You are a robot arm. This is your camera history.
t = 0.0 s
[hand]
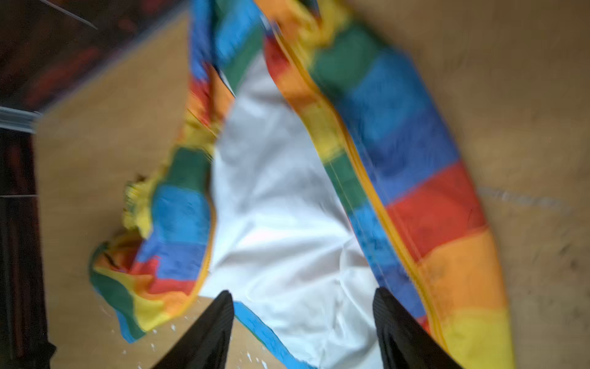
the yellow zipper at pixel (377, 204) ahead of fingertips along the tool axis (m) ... 0.104
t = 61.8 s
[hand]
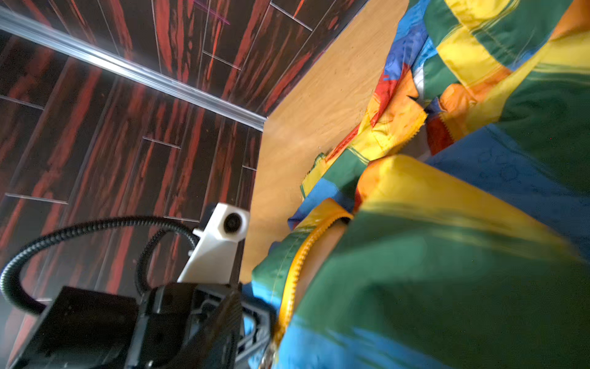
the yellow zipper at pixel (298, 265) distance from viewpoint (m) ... 0.135
